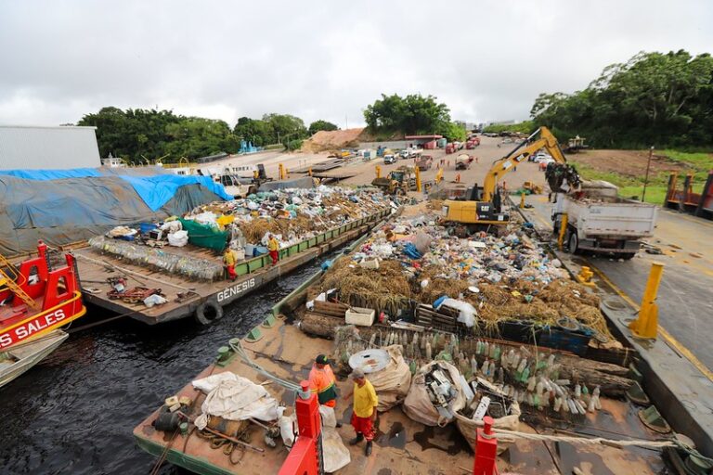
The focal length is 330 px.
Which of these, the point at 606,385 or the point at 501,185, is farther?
the point at 501,185

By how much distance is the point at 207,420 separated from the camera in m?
4.69

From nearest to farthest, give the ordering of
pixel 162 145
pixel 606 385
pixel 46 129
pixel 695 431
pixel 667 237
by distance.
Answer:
pixel 695 431 → pixel 606 385 → pixel 667 237 → pixel 46 129 → pixel 162 145

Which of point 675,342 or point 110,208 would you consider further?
point 110,208

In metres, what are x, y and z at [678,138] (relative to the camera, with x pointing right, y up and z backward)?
(33.22, 10.21, -34.56)

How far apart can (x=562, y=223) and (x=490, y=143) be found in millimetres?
60071

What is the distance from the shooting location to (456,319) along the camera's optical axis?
623cm

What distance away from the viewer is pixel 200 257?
11.5 m

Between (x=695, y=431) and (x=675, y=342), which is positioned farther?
(x=675, y=342)

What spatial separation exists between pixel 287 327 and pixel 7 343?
5682 mm

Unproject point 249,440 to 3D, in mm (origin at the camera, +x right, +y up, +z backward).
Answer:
(-1462, -2765, -4562)

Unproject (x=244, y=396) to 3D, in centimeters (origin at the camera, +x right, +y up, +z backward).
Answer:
(-162, -230, -484)

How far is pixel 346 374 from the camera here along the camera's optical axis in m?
5.88

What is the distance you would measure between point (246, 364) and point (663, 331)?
8261mm

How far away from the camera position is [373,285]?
7230 mm

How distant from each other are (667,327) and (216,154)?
56.5 metres

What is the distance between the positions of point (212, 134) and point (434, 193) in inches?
1914

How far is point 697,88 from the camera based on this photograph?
33375 mm

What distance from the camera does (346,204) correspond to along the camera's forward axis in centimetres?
1855

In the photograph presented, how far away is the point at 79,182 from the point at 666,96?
5215 centimetres

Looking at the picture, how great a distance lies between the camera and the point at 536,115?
6134 centimetres

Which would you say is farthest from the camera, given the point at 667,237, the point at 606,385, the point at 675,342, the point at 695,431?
the point at 667,237

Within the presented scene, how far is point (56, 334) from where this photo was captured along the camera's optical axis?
778 centimetres
